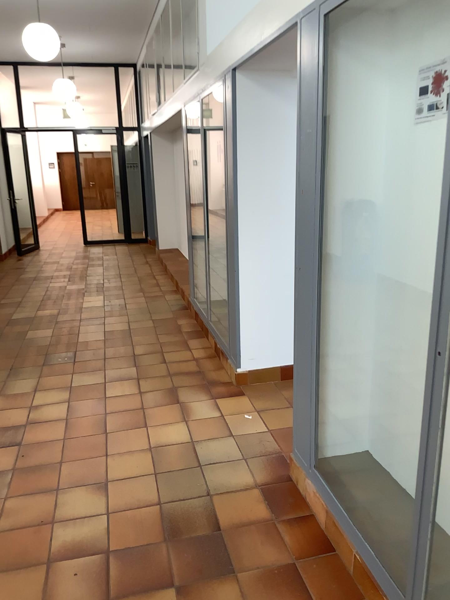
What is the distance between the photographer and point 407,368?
2.14 meters

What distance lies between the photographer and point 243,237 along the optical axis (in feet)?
11.4

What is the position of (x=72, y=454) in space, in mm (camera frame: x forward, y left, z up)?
(2805, 852, -908)

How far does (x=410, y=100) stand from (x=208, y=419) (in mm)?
2135

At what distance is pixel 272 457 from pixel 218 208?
86.9 inches

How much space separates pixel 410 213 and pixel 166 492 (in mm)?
1740

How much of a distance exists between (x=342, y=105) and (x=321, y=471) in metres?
1.70

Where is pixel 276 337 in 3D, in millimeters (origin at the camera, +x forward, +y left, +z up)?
(3670, -387, -325)

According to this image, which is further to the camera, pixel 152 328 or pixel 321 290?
pixel 152 328

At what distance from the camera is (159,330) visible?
479 cm

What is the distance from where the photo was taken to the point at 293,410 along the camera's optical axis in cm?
241

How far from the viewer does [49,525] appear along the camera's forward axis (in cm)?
226

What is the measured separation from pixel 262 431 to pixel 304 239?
53.4 inches

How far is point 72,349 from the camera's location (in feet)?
14.3

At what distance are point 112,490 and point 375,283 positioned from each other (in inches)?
65.0

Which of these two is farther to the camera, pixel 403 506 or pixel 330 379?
pixel 330 379

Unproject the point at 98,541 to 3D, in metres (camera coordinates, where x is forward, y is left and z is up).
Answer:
(2.16, 0.54, -1.08)

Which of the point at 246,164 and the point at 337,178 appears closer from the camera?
the point at 337,178

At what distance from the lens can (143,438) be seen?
2.96 meters

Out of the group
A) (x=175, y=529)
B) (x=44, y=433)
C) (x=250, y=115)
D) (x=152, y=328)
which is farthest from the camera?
(x=152, y=328)

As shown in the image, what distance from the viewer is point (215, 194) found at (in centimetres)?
430

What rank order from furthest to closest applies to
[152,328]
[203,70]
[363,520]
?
[152,328]
[203,70]
[363,520]

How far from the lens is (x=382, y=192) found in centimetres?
226
